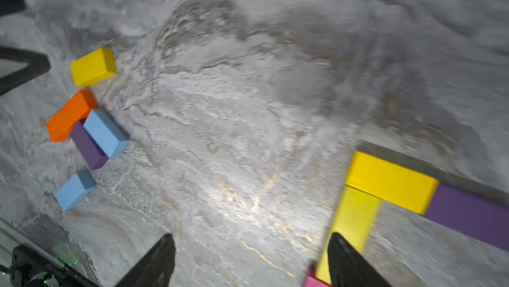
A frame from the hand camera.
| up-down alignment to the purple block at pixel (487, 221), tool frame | Down by 0.039 m. |
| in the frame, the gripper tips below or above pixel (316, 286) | Above. |
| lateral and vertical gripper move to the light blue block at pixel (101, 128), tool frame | Left by 0.197 m, then down by 0.025 m. |
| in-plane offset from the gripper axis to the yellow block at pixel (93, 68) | Left by 0.209 m, then up by 0.039 m. |
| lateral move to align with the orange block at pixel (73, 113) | Left by 0.248 m. |
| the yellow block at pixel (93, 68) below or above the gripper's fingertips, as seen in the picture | Above. |
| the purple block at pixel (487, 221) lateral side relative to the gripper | Right. |
